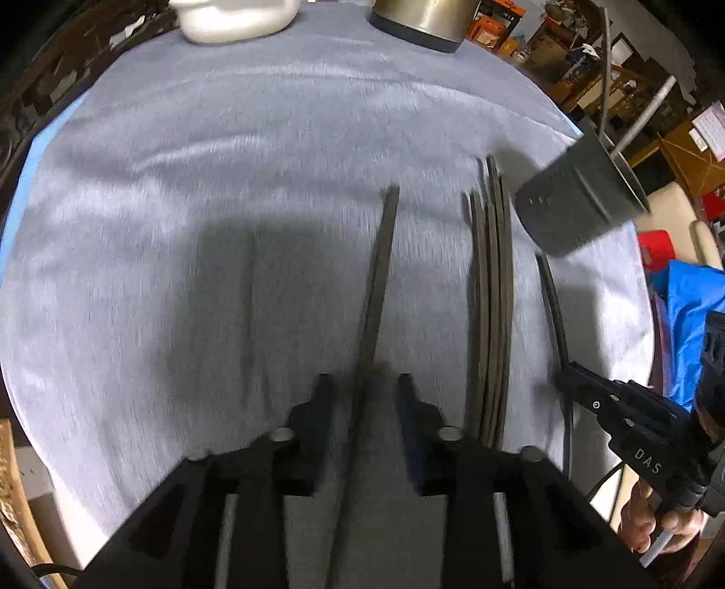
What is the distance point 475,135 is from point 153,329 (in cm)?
30.7

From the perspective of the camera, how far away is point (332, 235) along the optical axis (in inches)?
6.08

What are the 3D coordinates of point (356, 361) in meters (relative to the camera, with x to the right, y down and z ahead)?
(-0.002, 0.026, 0.142)

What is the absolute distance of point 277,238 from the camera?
0.479 feet

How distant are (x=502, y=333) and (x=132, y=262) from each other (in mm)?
231

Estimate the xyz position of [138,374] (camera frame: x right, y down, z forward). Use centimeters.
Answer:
(-11.9, 3.4, 11.1)

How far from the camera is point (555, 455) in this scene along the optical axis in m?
0.16

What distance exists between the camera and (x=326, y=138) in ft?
0.57

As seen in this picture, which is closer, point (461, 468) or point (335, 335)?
point (461, 468)

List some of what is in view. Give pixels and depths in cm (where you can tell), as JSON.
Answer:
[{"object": "metal pot", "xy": [421, 17]}, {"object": "single dark chopstick", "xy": [380, 271], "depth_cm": 15.3}]

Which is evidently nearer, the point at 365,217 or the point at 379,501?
the point at 379,501

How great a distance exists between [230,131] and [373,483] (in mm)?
247

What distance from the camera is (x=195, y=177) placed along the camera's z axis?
141 mm

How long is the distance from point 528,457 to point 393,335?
9.8cm

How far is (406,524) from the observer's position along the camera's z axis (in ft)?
0.41

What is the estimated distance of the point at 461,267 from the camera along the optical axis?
17.2cm

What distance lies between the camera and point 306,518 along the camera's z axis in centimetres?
11.5

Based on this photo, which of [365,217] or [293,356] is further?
[365,217]
